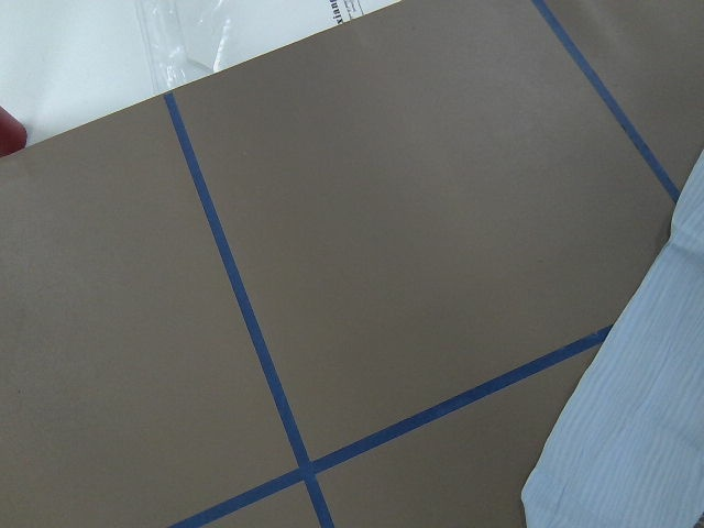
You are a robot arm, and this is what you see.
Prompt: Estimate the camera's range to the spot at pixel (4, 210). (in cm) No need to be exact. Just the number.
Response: 50

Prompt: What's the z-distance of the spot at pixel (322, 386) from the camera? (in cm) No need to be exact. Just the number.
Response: 43

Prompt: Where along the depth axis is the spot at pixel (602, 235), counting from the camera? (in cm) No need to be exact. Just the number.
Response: 46

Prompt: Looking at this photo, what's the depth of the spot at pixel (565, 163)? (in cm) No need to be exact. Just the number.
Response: 49

